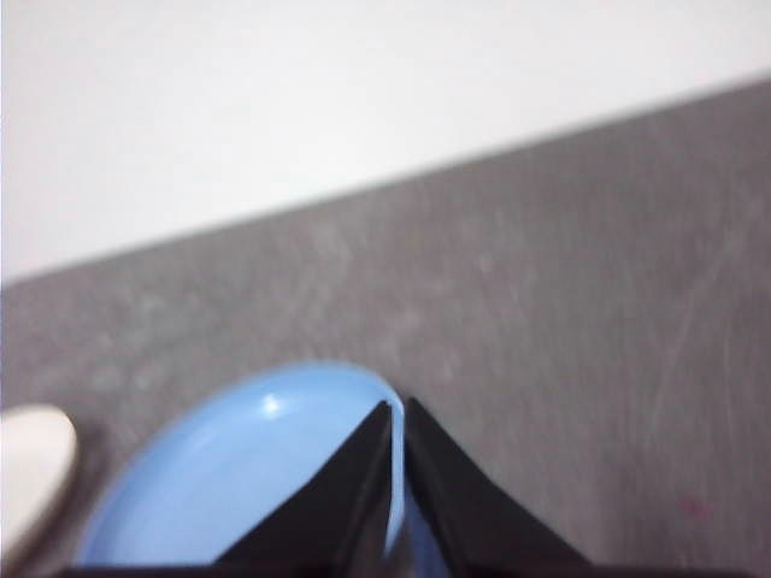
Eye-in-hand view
**Question:** Range to the blue plate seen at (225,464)? I need it in millimetres. A rough figure will do. Number only.
**Answer:** 355

**Question:** What lateral and vertical jog brings the TCP onto the line toward the blue plate? I need it in millimetres. A rough figure will do.
**Answer:** 111 to the left and 164 down

